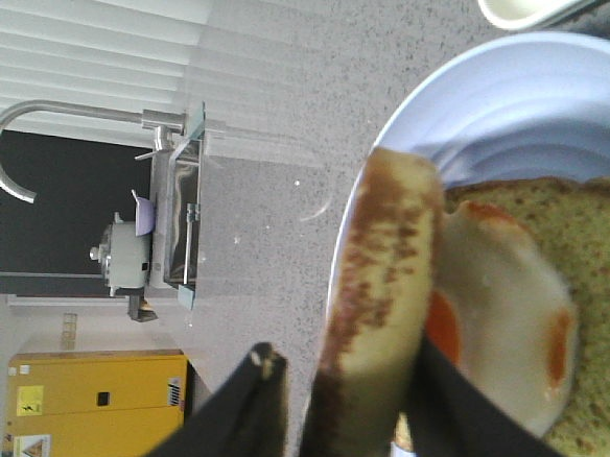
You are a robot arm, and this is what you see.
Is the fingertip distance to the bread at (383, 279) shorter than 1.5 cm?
No

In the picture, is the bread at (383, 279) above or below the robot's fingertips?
Above

